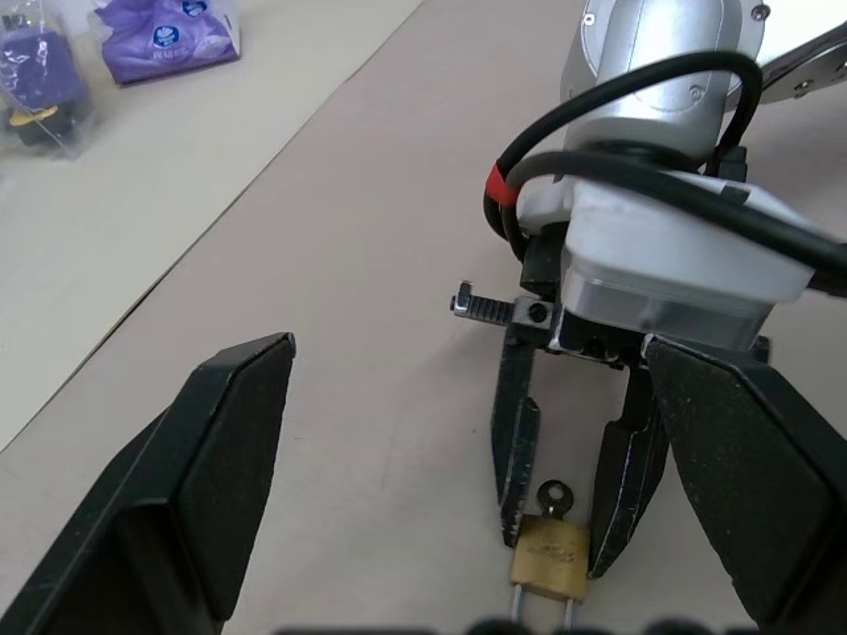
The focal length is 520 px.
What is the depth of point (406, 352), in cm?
23.0
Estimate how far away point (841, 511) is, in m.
0.056
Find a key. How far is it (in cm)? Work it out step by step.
Location: (551, 549)
Edges: (515, 547), (588, 559)
Size in the image = sqrt((588 - 515)**2 + (559 - 547)**2) = 74 px
True size ~ 2.4 cm
Depth = focal length * true size / size in the image = 520 * 2.4 / 74 = 16.9 cm
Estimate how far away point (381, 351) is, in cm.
23.2
